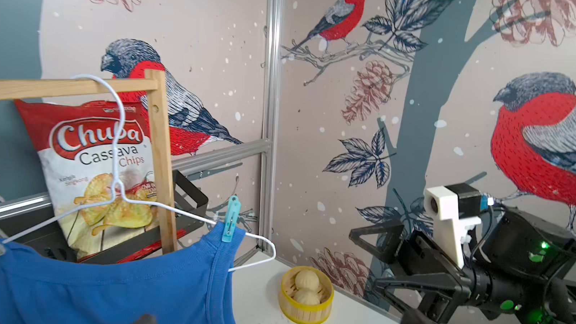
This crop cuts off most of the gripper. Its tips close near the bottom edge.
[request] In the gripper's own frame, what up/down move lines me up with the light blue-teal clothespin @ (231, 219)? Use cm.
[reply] down by 8.8 cm
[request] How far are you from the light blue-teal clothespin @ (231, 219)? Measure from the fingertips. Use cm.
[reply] about 22.0 cm
